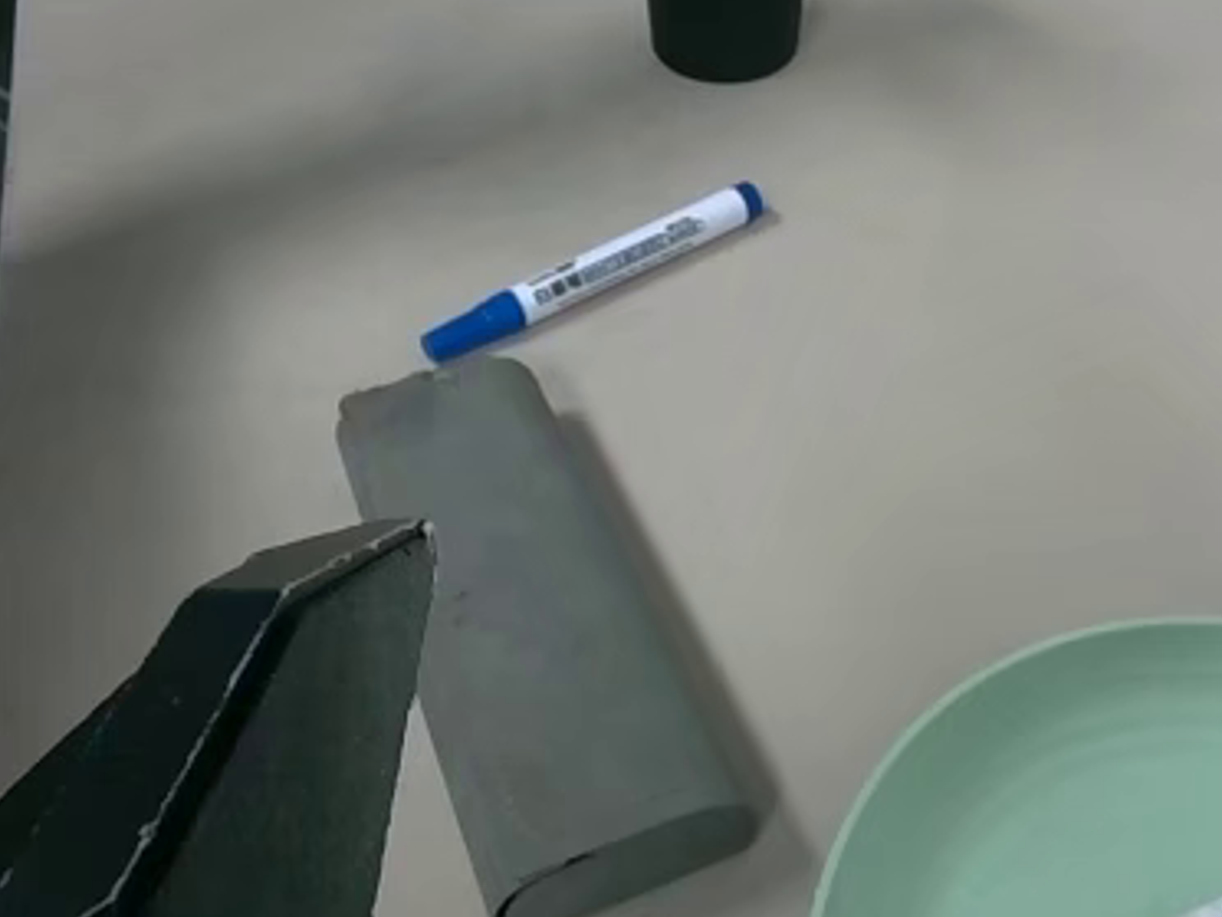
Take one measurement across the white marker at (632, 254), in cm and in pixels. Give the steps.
Actual size ≈ 12.2 cm
Endpoints: (423, 350), (761, 195)
Apparent size = sqrt((761 - 423)^2 + (350 - 195)^2) = 372 px
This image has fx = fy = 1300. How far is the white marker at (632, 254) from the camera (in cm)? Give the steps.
Depth = focal length * actual size / apparent size = 1300 * 12.2 / 372 = 42.6 cm
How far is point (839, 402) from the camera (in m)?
0.375
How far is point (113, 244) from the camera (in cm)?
41.9
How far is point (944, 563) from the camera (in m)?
0.335
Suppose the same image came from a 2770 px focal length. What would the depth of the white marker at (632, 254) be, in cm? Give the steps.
Depth = focal length * actual size / apparent size = 2770 * 12.2 / 372 = 90.8 cm
